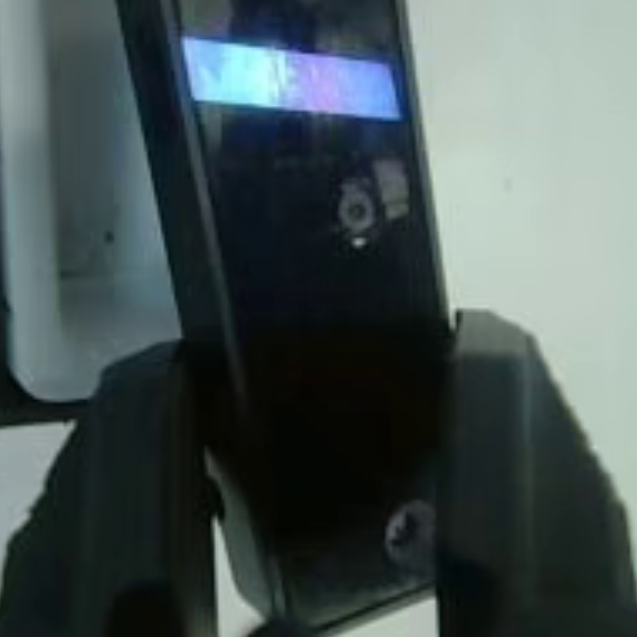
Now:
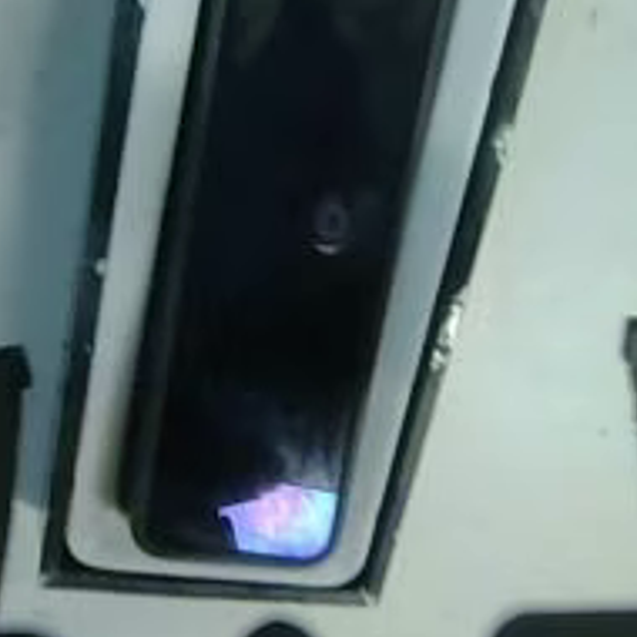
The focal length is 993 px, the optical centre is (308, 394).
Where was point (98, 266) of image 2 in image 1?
out of view
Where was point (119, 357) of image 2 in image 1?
[11, 158]
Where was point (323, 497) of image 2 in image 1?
hidden
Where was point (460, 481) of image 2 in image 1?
hidden
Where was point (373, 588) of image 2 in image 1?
hidden
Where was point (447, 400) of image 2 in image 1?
hidden
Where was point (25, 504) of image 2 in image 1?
out of view
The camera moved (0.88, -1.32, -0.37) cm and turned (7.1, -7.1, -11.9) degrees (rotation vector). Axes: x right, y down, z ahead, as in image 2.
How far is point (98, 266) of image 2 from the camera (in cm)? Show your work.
Same point in image 1: out of view, so can't triangulate
Estimated depth ≈ 12.3 cm
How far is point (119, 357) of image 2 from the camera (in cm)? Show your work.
Same point in image 1: (11, 158)
Lens distortion: small
With the camera's turn undone = (11, 158) rotated by (-7.1, 7.1, 11.9) degrees = (185, 248)
Parallax in y = 248 − 357 = -109 px
Pixels from centre = 248 − 394 = -146 px
Depth = (focal length × move down − pixels from centre × move ahead) / parallax = (993 × (-1.32) − (-146) × (-0.37)) / (-109) = (-1310.76 − 54.02) / (-109) = -1364.78 / (-109) = 12.5 cm
